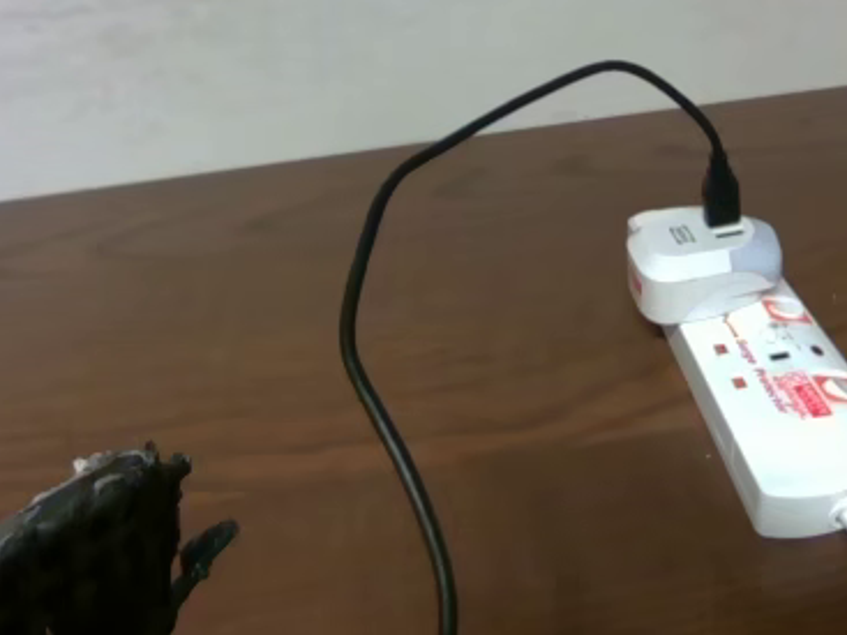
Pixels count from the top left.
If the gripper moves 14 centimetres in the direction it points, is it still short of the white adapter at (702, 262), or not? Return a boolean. true
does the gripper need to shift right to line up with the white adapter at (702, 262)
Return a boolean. true
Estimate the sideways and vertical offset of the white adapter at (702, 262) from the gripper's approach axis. 7.4 centimetres to the right / 7.6 centimetres down
